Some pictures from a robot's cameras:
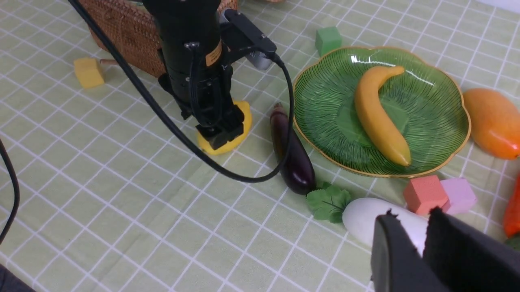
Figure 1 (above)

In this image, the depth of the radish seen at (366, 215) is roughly 42.5 centimetres.
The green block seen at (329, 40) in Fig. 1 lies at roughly 62.1 centimetres from the camera.
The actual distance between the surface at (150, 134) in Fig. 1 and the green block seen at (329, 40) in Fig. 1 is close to 32.9 centimetres.
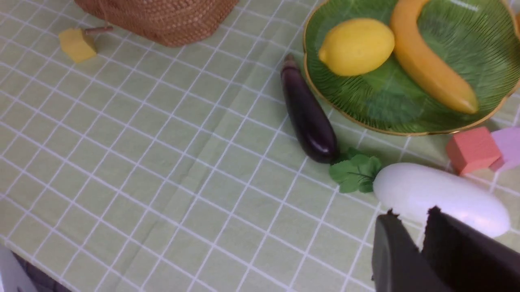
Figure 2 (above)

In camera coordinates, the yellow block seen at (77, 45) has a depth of 53.3 centimetres.
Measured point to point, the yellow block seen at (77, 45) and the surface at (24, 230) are 26.4 centimetres apart.
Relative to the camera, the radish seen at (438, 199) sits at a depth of 35.2 centimetres.
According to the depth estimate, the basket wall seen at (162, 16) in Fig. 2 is 47.6 centimetres from the camera.
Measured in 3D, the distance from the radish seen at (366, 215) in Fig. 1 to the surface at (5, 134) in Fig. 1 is 54.6 centimetres.
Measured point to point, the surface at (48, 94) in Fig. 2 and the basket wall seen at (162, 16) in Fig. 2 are 22.1 centimetres apart.
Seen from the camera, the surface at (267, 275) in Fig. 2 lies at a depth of 39.6 centimetres.
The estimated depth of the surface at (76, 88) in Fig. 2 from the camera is 54.3 centimetres.
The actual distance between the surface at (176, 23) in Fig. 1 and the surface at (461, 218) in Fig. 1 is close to 40.7 centimetres.
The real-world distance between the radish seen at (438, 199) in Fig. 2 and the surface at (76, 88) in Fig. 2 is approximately 50.2 centimetres.
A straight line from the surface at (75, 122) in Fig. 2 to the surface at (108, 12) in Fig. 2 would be 16.8 centimetres long.
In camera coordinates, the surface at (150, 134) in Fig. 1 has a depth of 55.7 centimetres.
